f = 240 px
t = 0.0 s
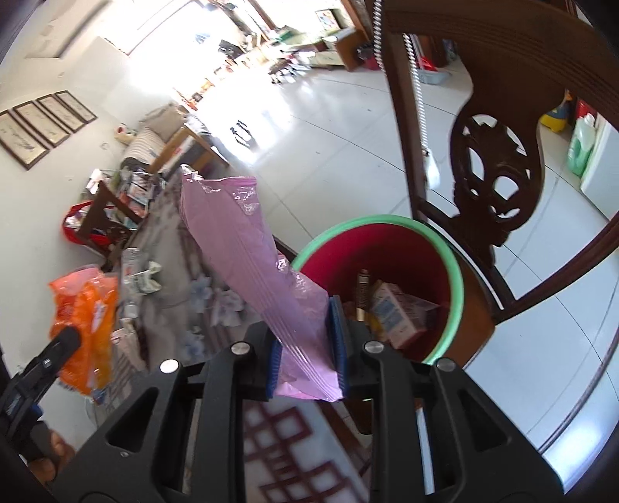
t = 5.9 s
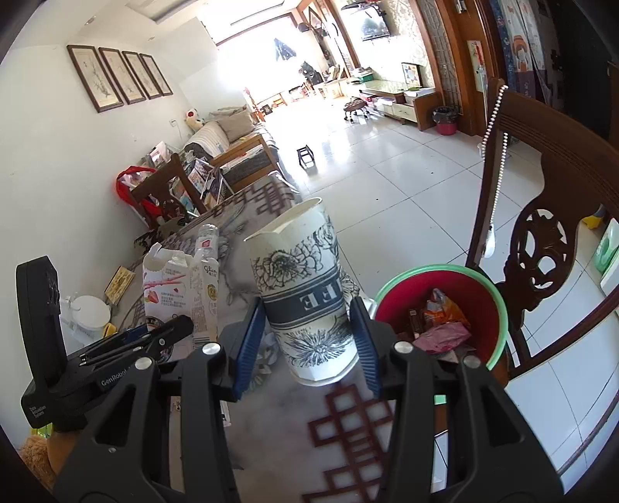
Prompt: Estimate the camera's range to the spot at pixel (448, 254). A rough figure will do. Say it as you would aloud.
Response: One hundred twelve centimetres

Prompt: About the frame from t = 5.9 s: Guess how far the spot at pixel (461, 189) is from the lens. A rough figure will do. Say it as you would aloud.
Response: One hundred thirty-seven centimetres

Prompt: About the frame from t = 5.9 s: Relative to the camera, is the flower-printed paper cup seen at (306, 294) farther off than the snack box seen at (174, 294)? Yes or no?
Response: No

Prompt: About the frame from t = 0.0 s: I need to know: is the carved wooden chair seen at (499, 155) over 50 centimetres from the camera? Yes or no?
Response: No

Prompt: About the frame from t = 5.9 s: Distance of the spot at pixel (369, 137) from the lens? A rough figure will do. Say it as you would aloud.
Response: Two hundred forty-two centimetres

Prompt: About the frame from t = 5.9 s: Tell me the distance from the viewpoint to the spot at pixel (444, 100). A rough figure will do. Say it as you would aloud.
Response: One hundred eighty-two centimetres

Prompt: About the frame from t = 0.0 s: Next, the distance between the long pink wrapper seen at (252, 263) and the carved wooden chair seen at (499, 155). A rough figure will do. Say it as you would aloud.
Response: Thirty-one centimetres

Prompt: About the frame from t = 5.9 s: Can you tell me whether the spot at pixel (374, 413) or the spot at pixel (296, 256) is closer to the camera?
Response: The spot at pixel (296, 256)

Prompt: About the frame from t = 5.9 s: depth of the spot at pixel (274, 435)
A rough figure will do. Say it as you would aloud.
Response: Twenty-three centimetres

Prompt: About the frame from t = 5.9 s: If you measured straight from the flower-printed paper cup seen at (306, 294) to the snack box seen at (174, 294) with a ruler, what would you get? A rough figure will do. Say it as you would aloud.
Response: Fourteen centimetres

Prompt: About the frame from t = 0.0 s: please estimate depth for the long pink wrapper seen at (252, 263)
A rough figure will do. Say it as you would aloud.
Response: Nine centimetres

